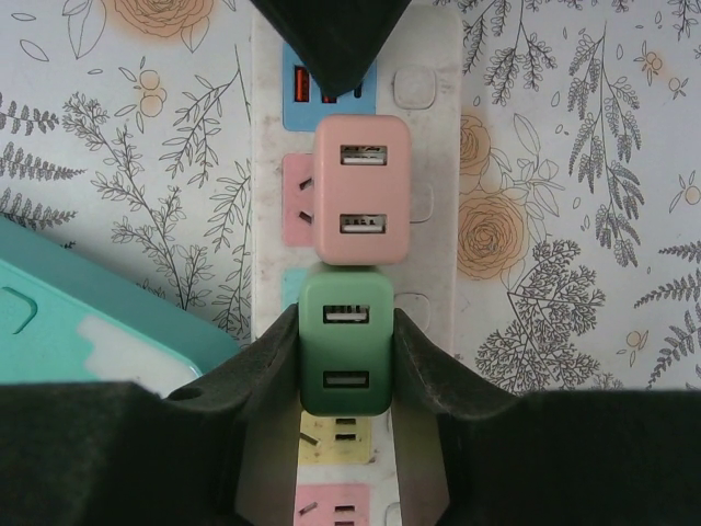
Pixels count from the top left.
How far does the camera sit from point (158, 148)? ~0.181 m.
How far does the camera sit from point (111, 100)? ~0.178 m.
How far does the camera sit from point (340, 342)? ~0.115 m.
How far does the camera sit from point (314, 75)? ~0.138 m.
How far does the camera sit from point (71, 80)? ~0.176 m.
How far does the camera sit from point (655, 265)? ~0.204 m.
